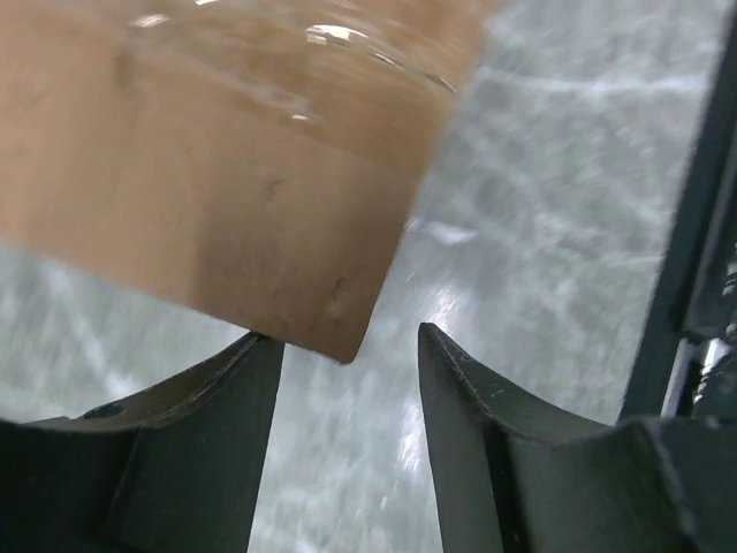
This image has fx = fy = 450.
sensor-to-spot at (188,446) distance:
75 millimetres
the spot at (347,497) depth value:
241 millimetres
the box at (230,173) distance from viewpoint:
114 millimetres
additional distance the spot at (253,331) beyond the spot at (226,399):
28 millimetres
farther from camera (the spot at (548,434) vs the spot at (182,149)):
The spot at (182,149)
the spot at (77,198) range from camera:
109 millimetres
